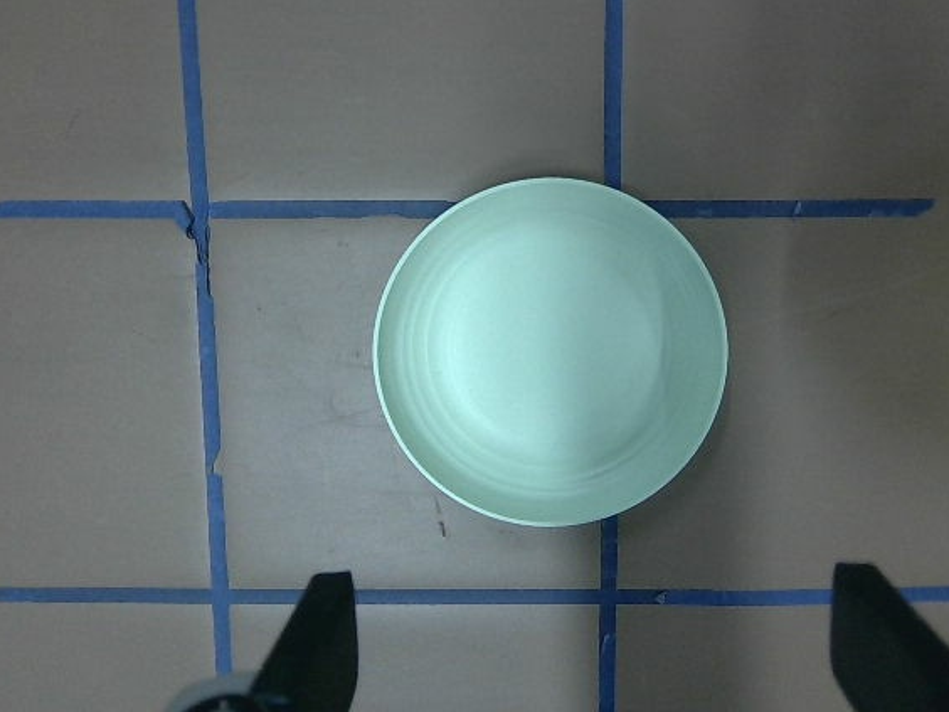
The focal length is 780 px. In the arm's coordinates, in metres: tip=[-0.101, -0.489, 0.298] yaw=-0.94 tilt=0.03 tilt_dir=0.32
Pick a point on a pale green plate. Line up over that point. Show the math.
Pale green plate: at (551, 349)
Going straight down, the gripper lands at: (548, 364)
Error right in the image ≈ 0.001 m
Error up in the image ≈ 0.009 m
Image right, in the arm's axes = (cos(yaw), sin(yaw)) = (cos(-0.94), sin(-0.94)) = (0.590, -0.808)
Image up, in the arm's axes = (-sin(yaw), cos(yaw)) = (0.808, 0.590)
Move = error right · image right + error up · image up = 0.001 · (0.590, -0.808) + 0.009 · (0.808, 0.590) = (0.008, 0.005) m
New position = tip + move = (-0.101, -0.489) + (0.008, 0.005) = (-0.093, -0.484) m
Distance to move = √(0.008² + 0.005²) = 0.009 m
Lined up before moving (within 0.02 m)? 0.009 < 0.02, so yes
